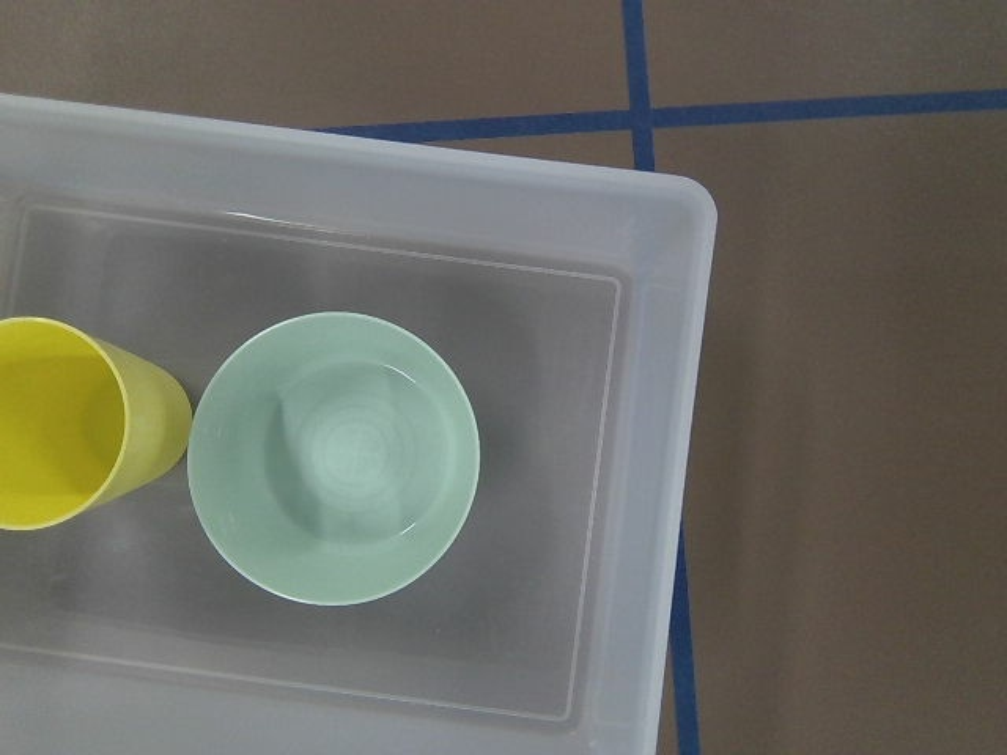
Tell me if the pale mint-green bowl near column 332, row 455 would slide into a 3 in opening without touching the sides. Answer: No.
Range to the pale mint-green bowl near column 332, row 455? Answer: Approximately 13.6 in.
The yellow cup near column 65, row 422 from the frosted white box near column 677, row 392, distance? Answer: Approximately 10.5 in.
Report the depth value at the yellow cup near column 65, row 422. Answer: Approximately 12.9 in.
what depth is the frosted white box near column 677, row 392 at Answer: Approximately 10.1 in.
